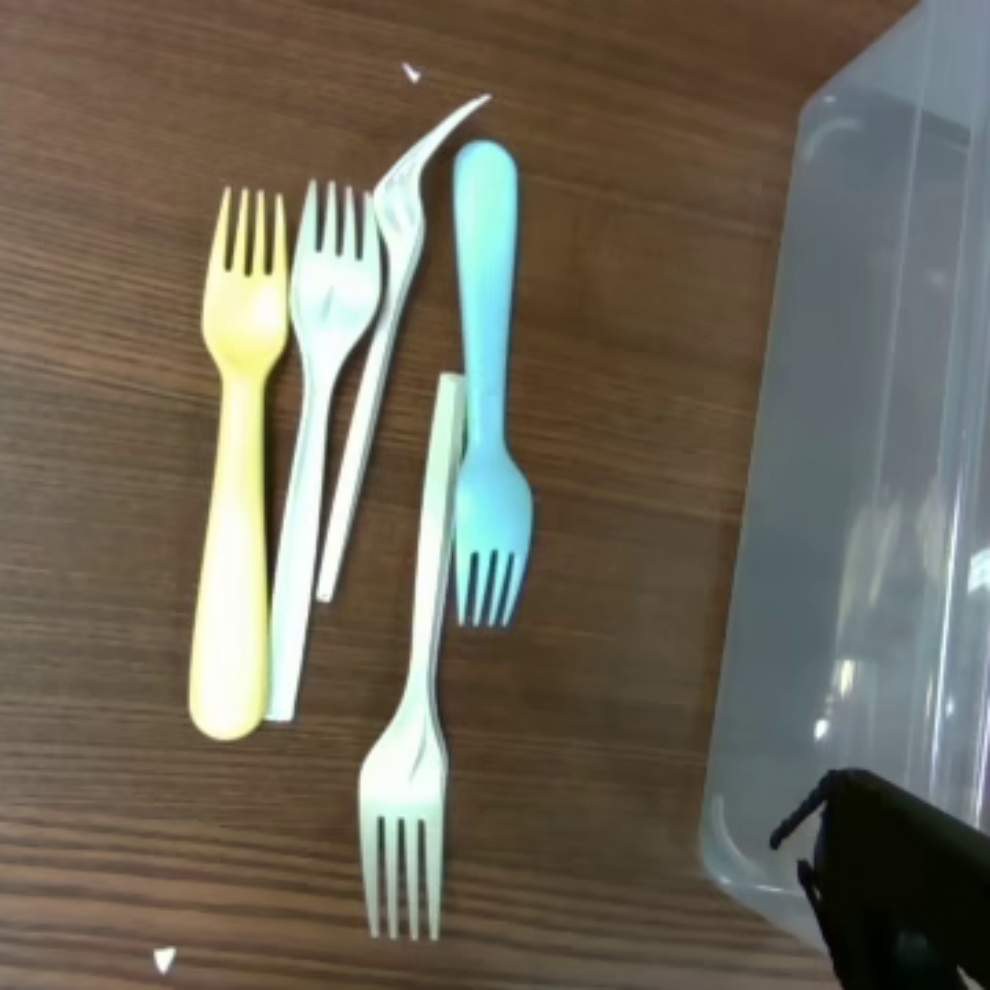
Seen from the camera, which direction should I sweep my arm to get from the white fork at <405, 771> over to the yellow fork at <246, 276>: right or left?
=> left
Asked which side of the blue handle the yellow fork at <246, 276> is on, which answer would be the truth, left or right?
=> left
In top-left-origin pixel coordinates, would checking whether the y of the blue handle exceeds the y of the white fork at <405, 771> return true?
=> no
